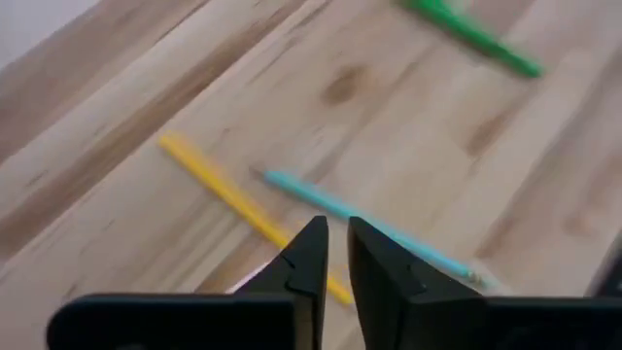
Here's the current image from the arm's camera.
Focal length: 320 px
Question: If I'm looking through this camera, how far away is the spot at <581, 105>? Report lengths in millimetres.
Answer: 276 mm

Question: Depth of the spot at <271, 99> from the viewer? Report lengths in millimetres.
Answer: 219 mm

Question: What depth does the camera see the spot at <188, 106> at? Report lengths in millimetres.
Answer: 207 mm

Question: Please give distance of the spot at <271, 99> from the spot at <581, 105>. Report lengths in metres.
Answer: 0.273 m

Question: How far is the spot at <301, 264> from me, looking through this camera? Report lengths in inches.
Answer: 2.8 in

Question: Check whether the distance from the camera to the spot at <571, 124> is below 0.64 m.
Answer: yes

